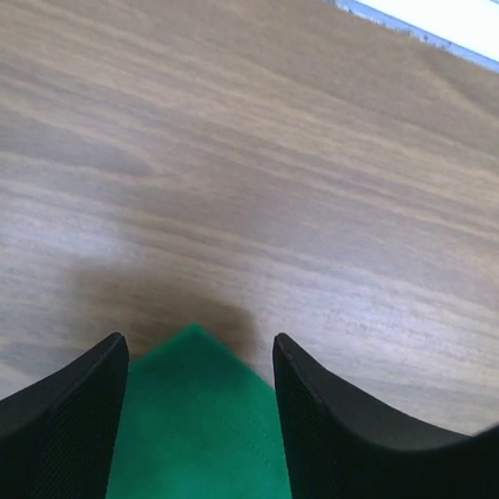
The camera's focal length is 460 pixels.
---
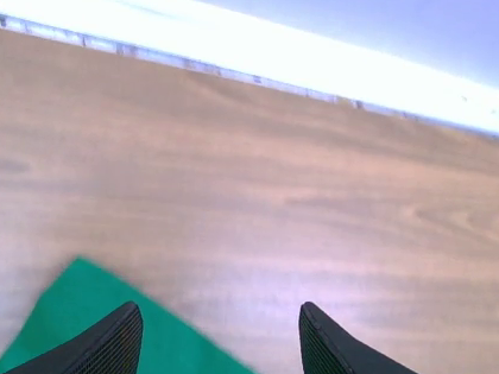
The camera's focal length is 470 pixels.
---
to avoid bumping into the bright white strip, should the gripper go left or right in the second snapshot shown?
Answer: right
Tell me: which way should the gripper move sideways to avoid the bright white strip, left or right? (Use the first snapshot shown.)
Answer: left
